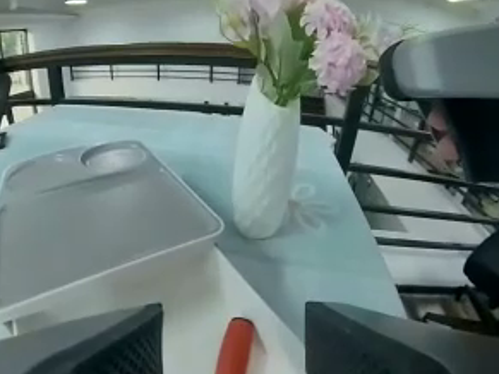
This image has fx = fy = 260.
direct distance the slim white vase @ 264,160–the screwdriver @ 239,337	17.5 cm
the slim white vase aperture needed	6.8 cm
more remote of the screwdriver and the slim white vase	the slim white vase
